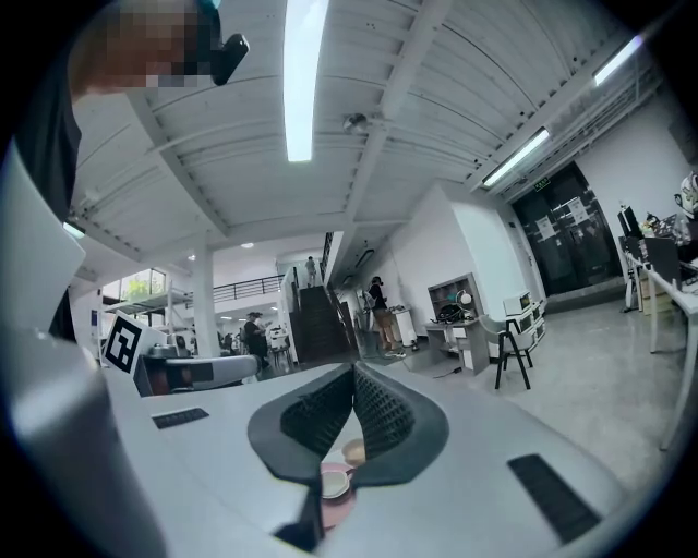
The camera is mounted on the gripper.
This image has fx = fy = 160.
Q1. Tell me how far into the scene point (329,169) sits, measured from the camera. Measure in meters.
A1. 1.91 metres

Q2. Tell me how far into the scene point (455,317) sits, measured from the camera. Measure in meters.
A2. 2.19 metres

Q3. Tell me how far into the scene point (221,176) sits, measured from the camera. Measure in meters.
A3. 1.47 metres

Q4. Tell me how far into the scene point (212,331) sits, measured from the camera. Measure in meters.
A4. 2.03 metres

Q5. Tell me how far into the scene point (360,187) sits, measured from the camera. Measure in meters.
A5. 2.13 metres

